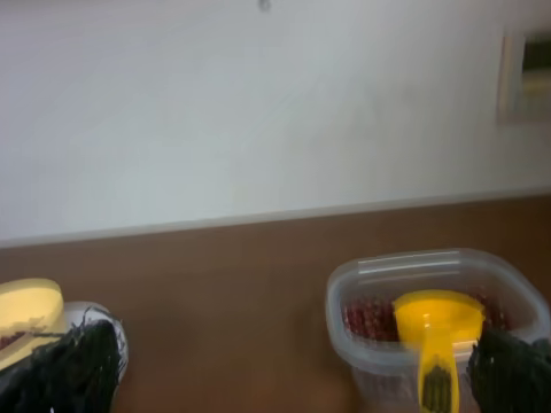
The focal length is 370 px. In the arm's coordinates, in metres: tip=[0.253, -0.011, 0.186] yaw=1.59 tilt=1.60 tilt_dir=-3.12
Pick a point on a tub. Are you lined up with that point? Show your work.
Tub: at (372, 287)
Where the gripper would land if lowered vertically: below the picture
Gap right in the picture: about 0.049 m
Gap up in the picture: about 0.217 m
Picture right, in the arm's axes = (cos(yaw), sin(yaw)) = (cos(1.59), sin(1.59)) = (-0.019, 1.000)
Picture up, in the arm's axes = (-sin(yaw), cos(yaw)) = (-1.000, -0.019)
Move = gap right * picture right + gap up * picture up = 0.049 * (-0.019, 1.000) + 0.217 * (-1.000, -0.019) = (-0.218, 0.045) m
Target = tip + move = (0.253, -0.011) + (-0.218, 0.045) = (0.035, 0.034) m
Length of the move = sqrt((-0.218)^2 + 0.045^2) = 0.223 m
Lined up (within 0.02 m)? 0.223 >= 0.02, so no
